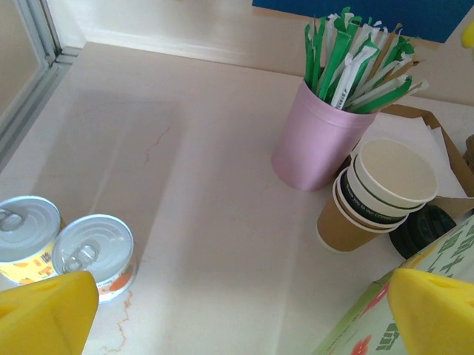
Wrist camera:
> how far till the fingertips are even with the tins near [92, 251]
15.6 cm from the fingertips.
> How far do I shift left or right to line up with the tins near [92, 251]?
That's 14.6 cm to the left.
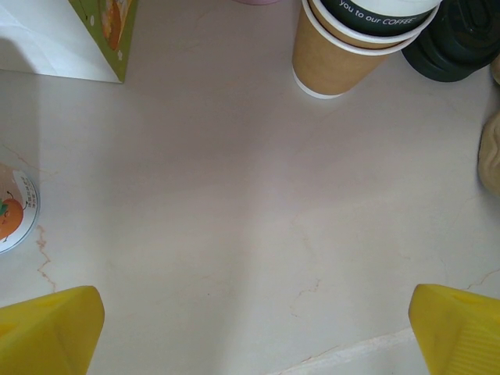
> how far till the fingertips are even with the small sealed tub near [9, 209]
11.4 cm from the fingertips.
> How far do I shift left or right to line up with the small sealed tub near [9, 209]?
That's 17.1 cm to the left.
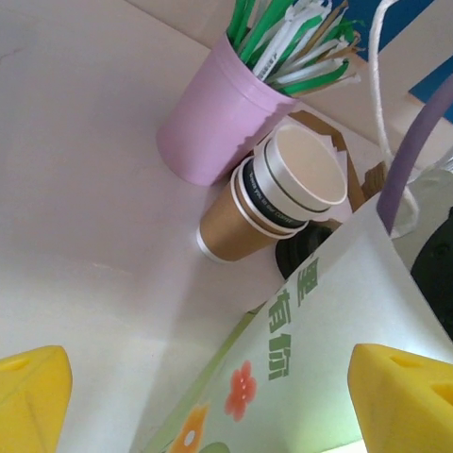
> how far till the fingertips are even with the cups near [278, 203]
22.9 cm from the fingertips.
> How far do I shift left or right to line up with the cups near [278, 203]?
That's 6.2 cm to the right.
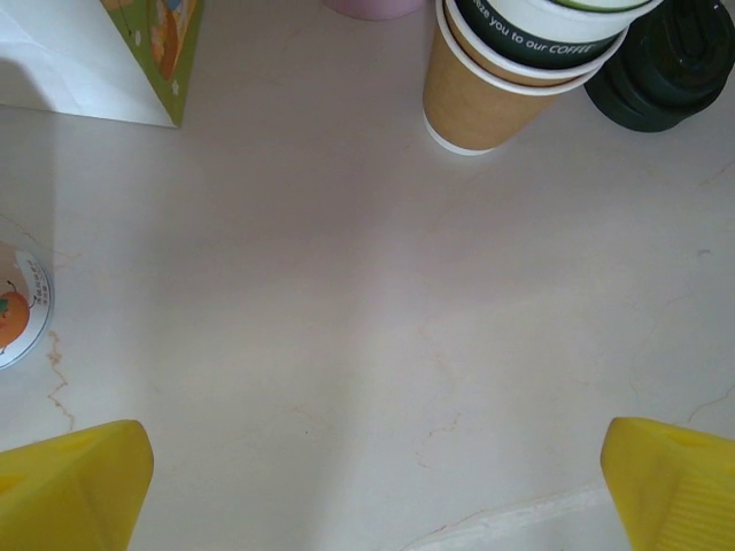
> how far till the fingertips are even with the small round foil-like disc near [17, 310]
12.1 cm from the fingertips.
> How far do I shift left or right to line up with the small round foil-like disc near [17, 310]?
That's 17.5 cm to the left.
